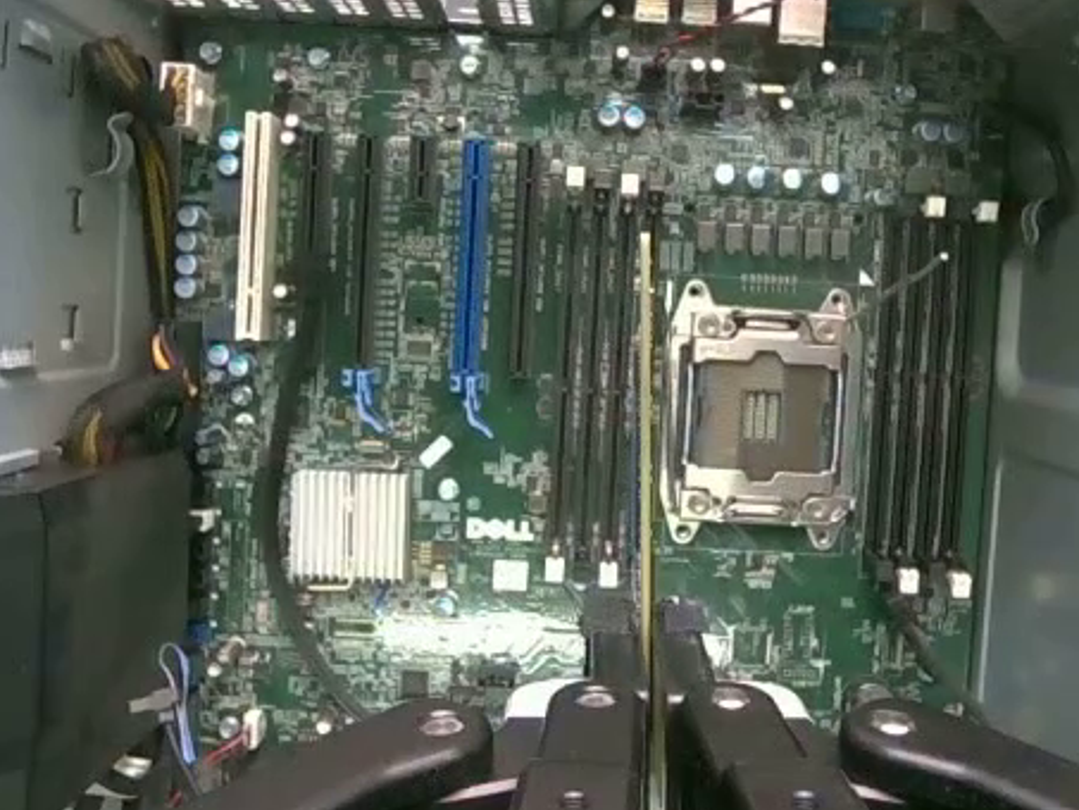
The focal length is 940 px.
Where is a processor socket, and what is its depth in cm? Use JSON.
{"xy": [758, 449], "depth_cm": 37.1}
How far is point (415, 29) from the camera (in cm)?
36.8
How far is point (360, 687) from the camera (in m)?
0.374
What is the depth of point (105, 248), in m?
0.329
